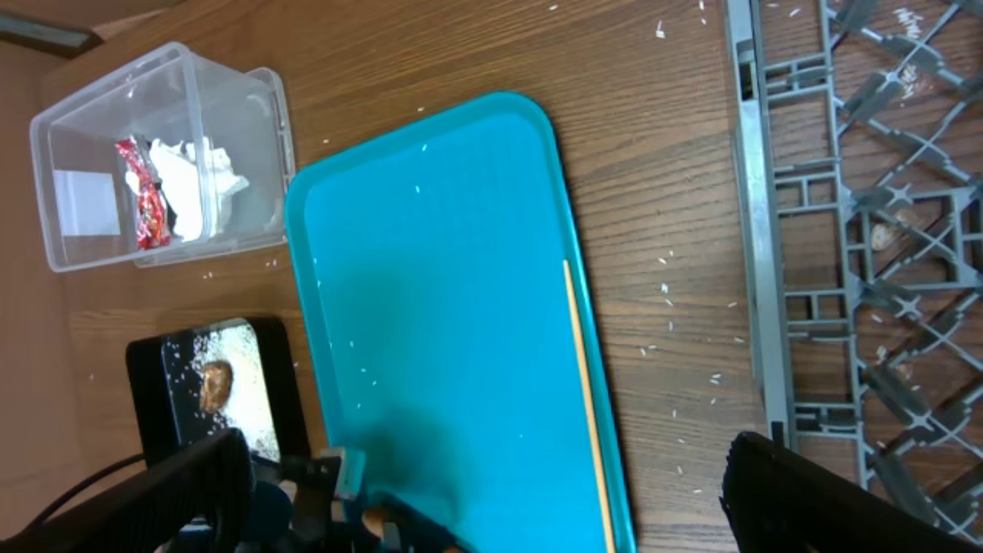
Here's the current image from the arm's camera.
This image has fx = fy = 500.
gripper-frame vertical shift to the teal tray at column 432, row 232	down 3.2 inches
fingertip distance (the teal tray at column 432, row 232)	14.4 inches
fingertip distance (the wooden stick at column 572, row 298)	12.0 inches
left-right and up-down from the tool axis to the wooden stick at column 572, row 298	right 2.5 inches, down 4.3 inches
